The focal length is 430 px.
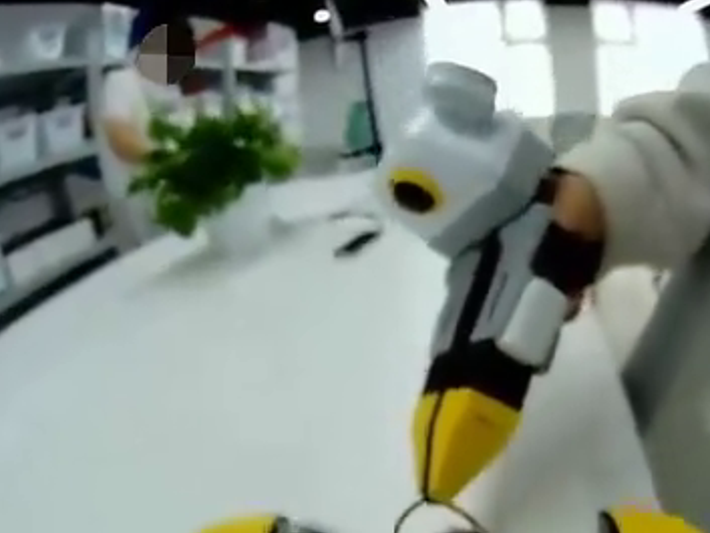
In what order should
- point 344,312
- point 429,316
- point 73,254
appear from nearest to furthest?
point 429,316 → point 344,312 → point 73,254

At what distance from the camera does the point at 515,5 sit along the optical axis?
13.773ft

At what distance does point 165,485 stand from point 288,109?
4.642 m

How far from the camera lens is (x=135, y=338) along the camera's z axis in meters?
0.532

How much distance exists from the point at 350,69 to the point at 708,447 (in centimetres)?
524.3

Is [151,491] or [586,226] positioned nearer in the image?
[586,226]

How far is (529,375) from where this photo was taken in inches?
6.18

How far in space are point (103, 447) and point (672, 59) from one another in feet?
18.932

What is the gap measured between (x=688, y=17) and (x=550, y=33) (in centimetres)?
186.1

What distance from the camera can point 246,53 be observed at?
12.430 ft

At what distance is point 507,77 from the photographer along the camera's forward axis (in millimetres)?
4471

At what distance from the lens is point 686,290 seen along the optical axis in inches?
9.14

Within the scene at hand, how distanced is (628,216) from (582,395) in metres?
0.137

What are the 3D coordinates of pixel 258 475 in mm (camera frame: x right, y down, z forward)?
(-68, 133, 252)

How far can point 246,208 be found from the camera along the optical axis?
2.714 ft

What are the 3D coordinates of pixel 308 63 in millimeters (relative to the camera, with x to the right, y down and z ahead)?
(-668, -2546, 4949)

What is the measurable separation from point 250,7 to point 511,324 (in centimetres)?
508.2

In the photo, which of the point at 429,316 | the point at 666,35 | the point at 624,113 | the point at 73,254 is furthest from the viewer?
the point at 666,35

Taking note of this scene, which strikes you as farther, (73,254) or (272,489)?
(73,254)

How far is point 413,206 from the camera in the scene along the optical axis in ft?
0.672

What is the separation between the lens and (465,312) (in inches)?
7.86

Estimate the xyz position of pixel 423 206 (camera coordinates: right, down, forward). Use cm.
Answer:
(3.2, -2.9, 20.1)
